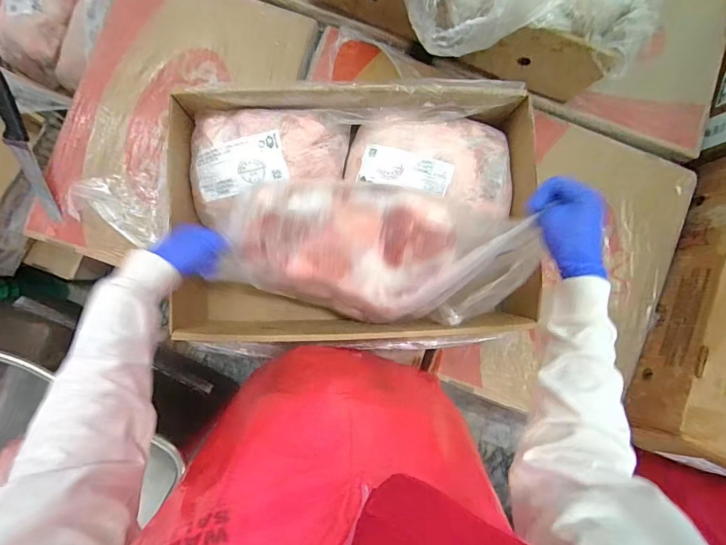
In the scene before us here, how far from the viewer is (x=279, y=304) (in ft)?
2.644

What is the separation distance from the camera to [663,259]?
33.42 inches

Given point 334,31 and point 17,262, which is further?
point 17,262

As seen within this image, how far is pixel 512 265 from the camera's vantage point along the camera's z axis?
1.802ft

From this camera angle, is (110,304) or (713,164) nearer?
(110,304)

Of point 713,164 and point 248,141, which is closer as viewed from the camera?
point 248,141

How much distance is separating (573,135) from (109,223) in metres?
0.961

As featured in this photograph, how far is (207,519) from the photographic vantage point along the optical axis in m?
0.218

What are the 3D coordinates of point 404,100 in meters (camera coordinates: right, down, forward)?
(0.068, -0.281, 0.659)

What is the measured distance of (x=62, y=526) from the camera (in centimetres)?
28.3

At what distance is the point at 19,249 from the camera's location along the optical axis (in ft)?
3.417

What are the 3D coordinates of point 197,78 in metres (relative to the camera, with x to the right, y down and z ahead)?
(-0.334, -0.391, 0.816)

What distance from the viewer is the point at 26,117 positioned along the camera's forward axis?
897 millimetres

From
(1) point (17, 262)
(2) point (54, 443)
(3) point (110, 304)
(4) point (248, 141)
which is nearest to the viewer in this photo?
(2) point (54, 443)

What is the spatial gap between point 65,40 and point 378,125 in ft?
2.863

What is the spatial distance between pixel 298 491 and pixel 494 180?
0.606 meters

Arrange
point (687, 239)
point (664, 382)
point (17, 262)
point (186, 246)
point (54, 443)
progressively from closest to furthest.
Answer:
point (54, 443) → point (186, 246) → point (664, 382) → point (687, 239) → point (17, 262)

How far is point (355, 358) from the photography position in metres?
0.590

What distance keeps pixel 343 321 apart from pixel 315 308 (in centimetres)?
5.9

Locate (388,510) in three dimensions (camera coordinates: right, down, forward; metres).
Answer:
(0.013, 0.123, 0.209)

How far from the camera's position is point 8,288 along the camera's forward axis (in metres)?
1.091

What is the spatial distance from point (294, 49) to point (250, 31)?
94 mm

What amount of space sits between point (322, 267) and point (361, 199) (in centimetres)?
11.4
